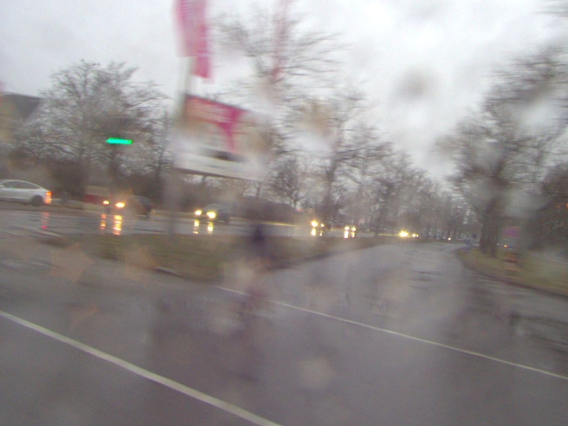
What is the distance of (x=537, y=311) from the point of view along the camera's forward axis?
512 inches

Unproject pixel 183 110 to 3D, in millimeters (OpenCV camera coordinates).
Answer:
(-2952, -2916, 15800)

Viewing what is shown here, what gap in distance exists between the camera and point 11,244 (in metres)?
13.1

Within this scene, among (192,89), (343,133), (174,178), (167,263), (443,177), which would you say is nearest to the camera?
(167,263)

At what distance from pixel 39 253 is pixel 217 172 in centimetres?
607

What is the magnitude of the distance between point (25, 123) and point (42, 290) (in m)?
5.01

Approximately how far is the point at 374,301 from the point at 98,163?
615 cm

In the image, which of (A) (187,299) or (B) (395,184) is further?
(B) (395,184)

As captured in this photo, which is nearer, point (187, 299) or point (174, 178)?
point (187, 299)

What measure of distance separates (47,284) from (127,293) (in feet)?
4.09

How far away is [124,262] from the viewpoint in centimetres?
1221

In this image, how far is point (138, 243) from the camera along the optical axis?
1631cm

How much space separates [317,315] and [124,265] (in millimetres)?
5168

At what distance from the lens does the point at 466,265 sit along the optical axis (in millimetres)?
34312

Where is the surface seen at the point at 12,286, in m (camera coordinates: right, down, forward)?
(-4.04, 1.05, 8.12)

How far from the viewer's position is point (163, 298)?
28.3ft

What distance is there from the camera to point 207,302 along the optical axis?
28.2 ft

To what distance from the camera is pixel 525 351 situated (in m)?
7.90

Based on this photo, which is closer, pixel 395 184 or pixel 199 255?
pixel 199 255

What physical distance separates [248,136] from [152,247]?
4693 mm

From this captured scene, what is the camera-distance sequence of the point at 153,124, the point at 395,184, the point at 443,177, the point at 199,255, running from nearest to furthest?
the point at 199,255 → the point at 153,124 → the point at 395,184 → the point at 443,177

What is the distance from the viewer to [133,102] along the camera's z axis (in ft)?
143

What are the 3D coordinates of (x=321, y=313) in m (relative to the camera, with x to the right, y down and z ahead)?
(0.65, 1.67, 8.98)
